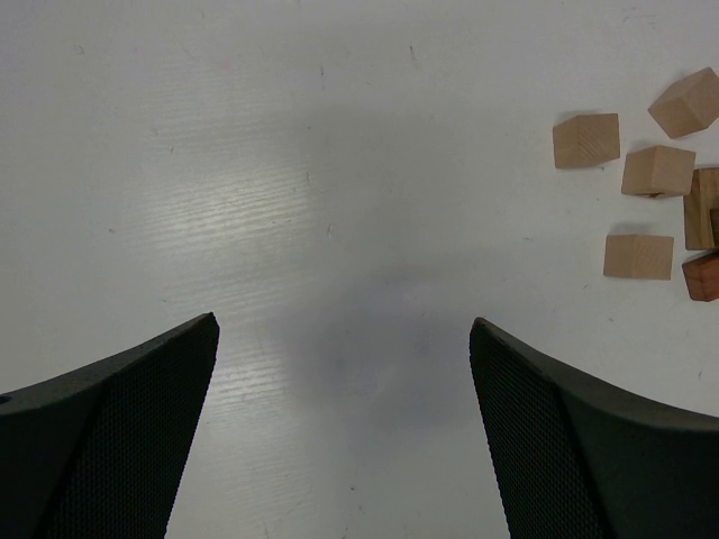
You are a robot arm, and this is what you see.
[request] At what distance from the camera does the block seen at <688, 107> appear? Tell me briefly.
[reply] Around 298 millimeters.
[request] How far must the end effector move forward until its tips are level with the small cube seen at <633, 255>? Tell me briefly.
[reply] The small cube seen at <633, 255>: 122 millimeters.
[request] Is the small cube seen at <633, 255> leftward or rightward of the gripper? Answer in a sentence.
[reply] I'd say right.
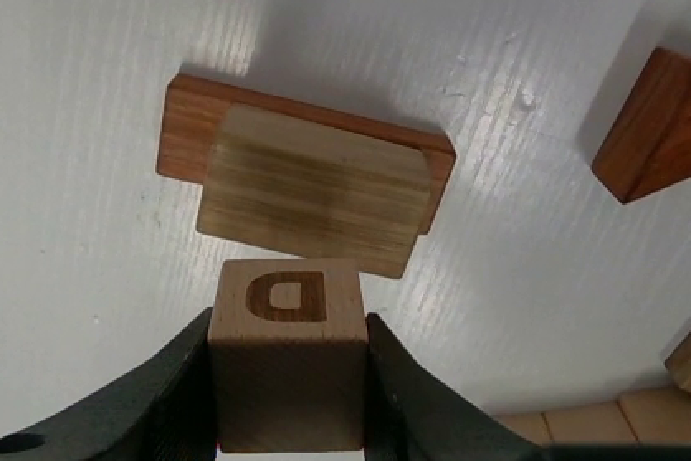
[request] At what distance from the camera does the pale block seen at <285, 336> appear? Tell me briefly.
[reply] Around 121 millimeters.
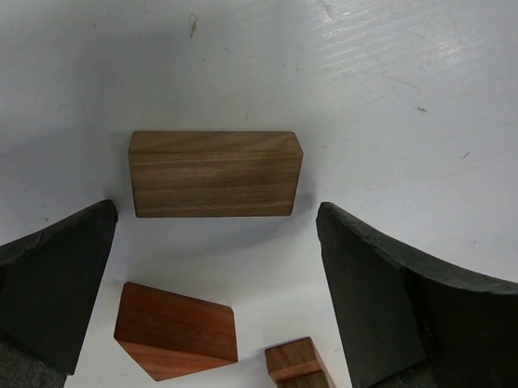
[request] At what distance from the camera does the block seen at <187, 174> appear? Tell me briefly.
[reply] Around 126 millimeters.
